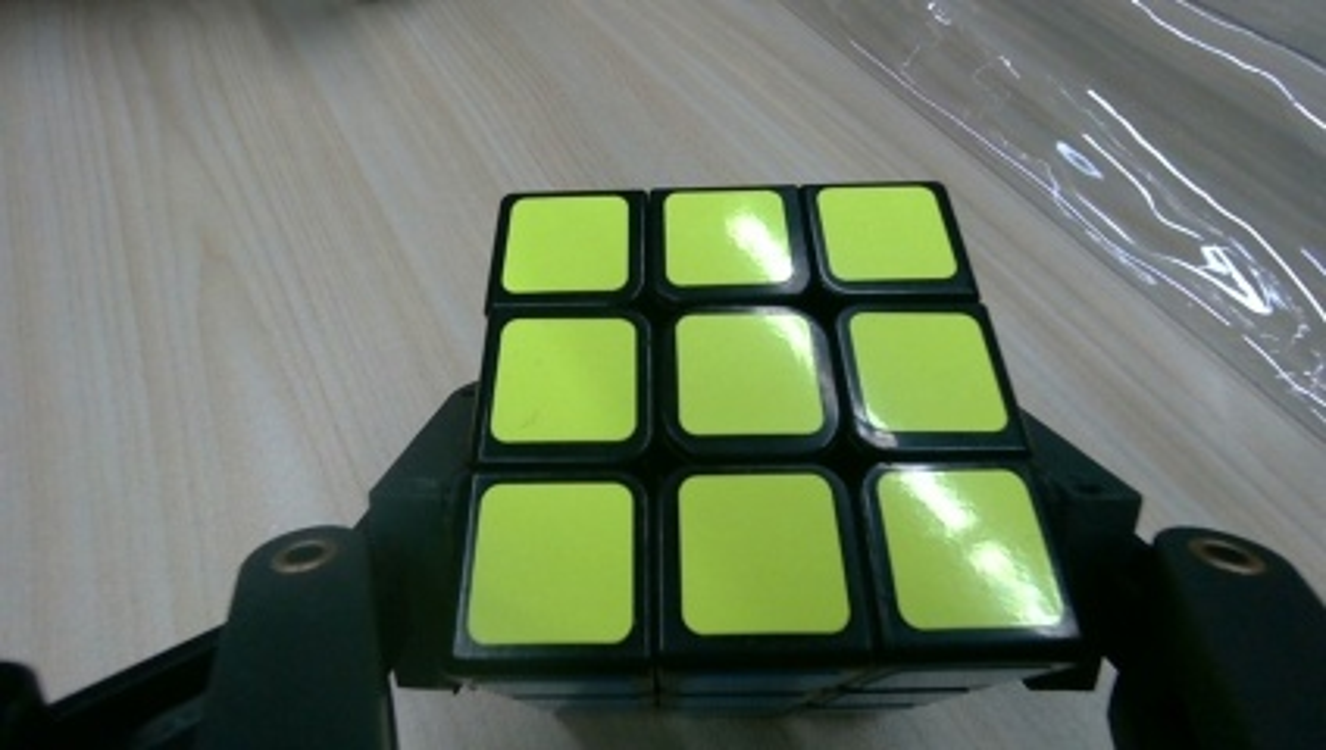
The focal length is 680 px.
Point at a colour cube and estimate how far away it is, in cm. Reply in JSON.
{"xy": [758, 542], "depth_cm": 5.9}
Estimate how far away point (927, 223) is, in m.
0.076
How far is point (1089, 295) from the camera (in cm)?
15.1
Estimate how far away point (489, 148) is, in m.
0.176
